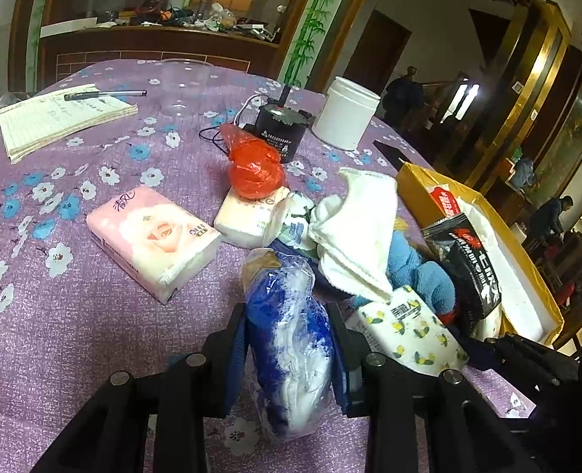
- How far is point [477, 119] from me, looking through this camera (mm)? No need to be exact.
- roughly 1615 mm
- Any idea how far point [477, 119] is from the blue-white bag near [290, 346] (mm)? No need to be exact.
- roughly 2417 mm
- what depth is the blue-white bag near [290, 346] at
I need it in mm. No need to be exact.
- roughly 85 mm
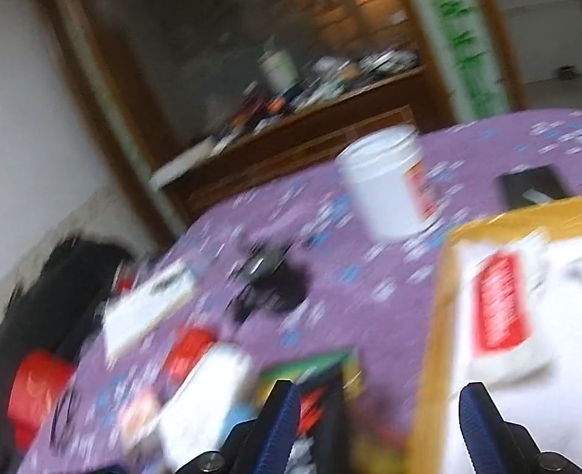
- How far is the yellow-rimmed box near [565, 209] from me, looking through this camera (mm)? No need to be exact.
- roughly 238 mm
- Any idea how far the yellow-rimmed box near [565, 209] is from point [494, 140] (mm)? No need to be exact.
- roughly 333 mm
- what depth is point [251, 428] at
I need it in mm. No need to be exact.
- roughly 92 mm
